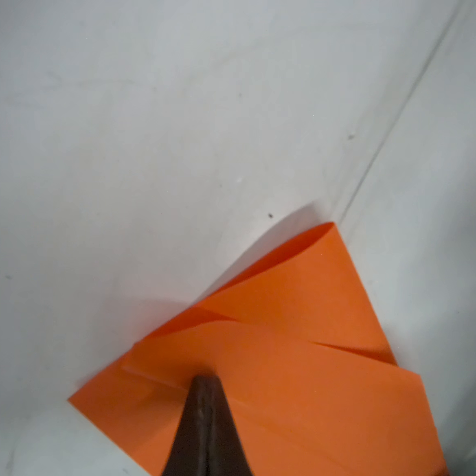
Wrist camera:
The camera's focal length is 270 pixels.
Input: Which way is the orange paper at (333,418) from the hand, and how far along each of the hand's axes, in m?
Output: 0.05 right / 0.02 down / 0.00 forward
